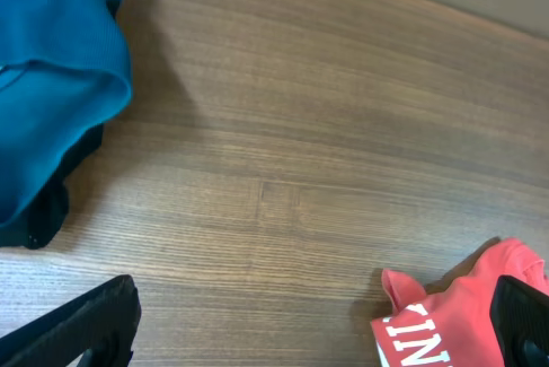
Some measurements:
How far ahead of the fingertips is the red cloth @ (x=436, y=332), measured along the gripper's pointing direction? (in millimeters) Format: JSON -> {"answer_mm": 152}
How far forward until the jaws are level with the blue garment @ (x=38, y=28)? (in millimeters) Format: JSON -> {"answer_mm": 169}
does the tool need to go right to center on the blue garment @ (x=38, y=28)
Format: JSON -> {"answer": false}
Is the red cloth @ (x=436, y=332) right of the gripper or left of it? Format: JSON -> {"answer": "right"}
